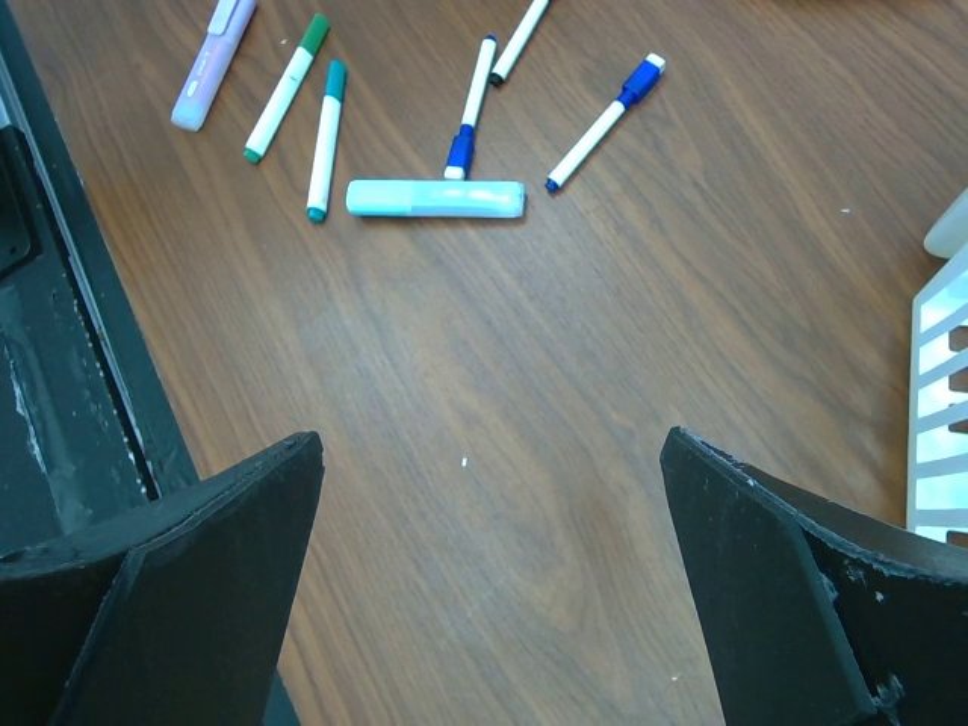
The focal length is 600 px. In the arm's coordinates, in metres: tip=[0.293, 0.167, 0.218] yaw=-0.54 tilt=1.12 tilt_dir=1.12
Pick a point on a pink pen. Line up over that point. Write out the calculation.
Pink pen: at (203, 83)
Spot straight below the gripper: (557, 485)
Offset right in the image: about -0.258 m
Offset up in the image: about 0.296 m
Image right, in the arm's axes = (cos(yaw), sin(yaw)) = (cos(-0.54), sin(-0.54)) = (0.858, -0.514)
Image up, in the arm's axes = (-sin(yaw), cos(yaw)) = (0.514, 0.858)
Move = offset right * image right + offset up * image up = -0.258 * (0.858, -0.514) + 0.296 * (0.514, 0.858) = (-0.069, 0.387) m
New position = tip + move = (0.293, 0.167) + (-0.069, 0.387) = (0.224, 0.554) m
Distance to move = sqrt((-0.069)^2 + 0.387^2) = 0.393 m
Lined up before moving (within 0.02 m)? 0.393 >= 0.02, so no
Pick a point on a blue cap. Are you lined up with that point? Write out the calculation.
Blue cap: at (646, 74)
Spot straight below the gripper: (557, 485)
Offset right in the image: about 0.064 m
Offset up in the image: about 0.255 m
Image right, in the arm's axes = (cos(yaw), sin(yaw)) = (cos(-0.54), sin(-0.54)) = (0.858, -0.514)
Image up, in the arm's axes = (-sin(yaw), cos(yaw)) = (0.514, 0.858)
Move = offset right * image right + offset up * image up = 0.064 * (0.858, -0.514) + 0.255 * (0.514, 0.858) = (0.186, 0.186) m
New position = tip + move = (0.293, 0.167) + (0.186, 0.186) = (0.479, 0.353) m
Distance to move = sqrt(0.186^2 + 0.186^2) = 0.263 m
Lined up (within 0.02 m)? 0.263 >= 0.02, so no
